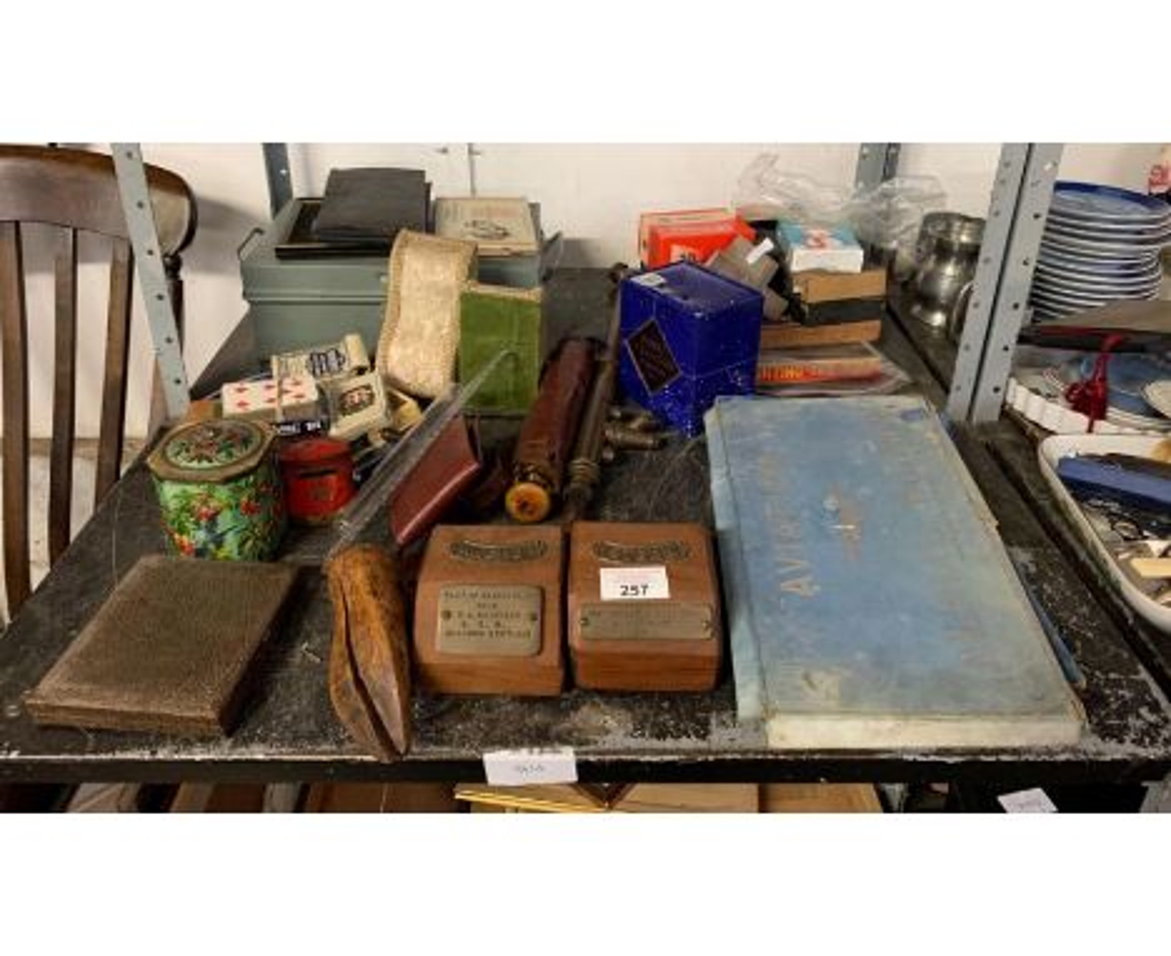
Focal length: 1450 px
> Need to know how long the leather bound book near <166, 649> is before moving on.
approx. 19.9 centimetres
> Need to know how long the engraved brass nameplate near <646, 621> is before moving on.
approx. 8.7 centimetres
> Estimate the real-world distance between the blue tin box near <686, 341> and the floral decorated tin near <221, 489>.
approx. 41.5 centimetres
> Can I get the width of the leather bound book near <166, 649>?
approx. 12.1 centimetres
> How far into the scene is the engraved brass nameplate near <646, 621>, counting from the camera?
approx. 94.7 centimetres
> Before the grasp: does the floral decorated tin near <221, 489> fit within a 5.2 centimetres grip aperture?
no
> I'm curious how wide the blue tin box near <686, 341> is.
approx. 11.8 centimetres
